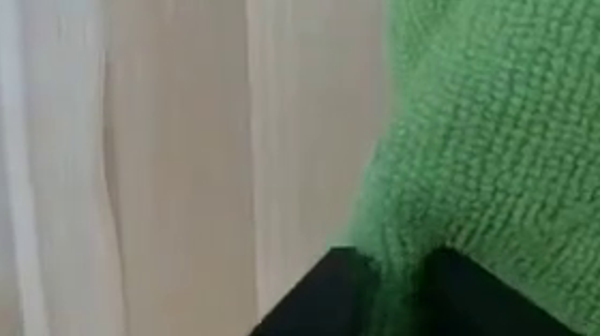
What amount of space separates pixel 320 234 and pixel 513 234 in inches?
2.96

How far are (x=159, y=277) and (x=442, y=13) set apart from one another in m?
0.118

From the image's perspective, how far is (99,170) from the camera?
0.208 metres

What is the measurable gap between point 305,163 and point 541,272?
7.8 centimetres

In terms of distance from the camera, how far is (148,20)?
0.190 meters

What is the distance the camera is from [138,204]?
20.2cm

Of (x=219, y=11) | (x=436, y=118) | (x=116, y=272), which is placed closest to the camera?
(x=436, y=118)

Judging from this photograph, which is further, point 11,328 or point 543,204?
point 11,328

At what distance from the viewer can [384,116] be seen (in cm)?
16.1

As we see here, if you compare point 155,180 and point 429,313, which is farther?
point 155,180

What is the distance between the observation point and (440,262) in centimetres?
9.8

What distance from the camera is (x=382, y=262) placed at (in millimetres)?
103

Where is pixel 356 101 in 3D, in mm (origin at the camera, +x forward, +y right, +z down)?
(164, 14, -16)

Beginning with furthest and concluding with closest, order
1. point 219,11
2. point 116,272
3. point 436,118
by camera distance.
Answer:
point 116,272 > point 219,11 > point 436,118

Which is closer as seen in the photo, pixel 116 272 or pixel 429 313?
pixel 429 313

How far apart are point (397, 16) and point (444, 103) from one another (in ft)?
0.112

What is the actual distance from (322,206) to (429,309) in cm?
7.6

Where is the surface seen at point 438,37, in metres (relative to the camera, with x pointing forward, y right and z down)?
(0.120, 0.024, -0.023)

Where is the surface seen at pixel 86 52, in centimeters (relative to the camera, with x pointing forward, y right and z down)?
(20.3, -6.1, -3.3)

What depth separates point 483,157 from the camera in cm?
10.4

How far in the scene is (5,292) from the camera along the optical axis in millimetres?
238

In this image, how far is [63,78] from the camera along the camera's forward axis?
0.209m

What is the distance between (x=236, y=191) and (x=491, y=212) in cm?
9.3
